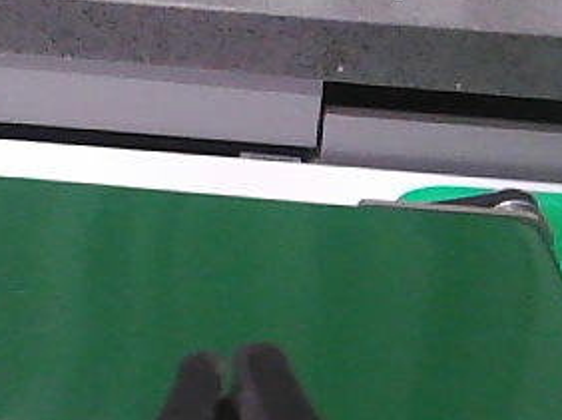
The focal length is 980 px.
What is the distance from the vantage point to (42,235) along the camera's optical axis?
0.365m

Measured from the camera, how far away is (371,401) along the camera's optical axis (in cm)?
30.0

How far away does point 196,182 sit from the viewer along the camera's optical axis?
56.4cm

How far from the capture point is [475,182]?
595mm

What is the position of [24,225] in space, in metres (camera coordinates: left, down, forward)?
(0.098, 0.006, 0.371)

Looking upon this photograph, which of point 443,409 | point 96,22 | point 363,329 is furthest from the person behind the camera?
point 96,22

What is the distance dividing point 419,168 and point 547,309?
0.258 meters

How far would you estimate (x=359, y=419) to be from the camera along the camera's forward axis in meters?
0.292

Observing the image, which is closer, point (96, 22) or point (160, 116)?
point (96, 22)

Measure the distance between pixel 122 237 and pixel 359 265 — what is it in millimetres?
89

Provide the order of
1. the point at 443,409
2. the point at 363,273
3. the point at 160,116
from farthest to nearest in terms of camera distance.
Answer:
1. the point at 160,116
2. the point at 363,273
3. the point at 443,409

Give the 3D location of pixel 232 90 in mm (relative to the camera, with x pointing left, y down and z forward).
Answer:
(29, -71, 580)

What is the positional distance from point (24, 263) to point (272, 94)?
264 millimetres

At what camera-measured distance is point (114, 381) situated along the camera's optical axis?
11.65 inches

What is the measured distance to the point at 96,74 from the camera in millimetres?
575

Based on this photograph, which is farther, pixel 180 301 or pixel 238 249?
pixel 238 249

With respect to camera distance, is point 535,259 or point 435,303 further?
point 535,259

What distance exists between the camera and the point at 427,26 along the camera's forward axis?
549 millimetres

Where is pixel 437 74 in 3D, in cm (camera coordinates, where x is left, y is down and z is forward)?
(-8.9, -7.7, 56.2)

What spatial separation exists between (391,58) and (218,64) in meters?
0.099

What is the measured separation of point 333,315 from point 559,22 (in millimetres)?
311

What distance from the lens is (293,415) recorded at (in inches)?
3.80

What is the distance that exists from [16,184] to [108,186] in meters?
0.037
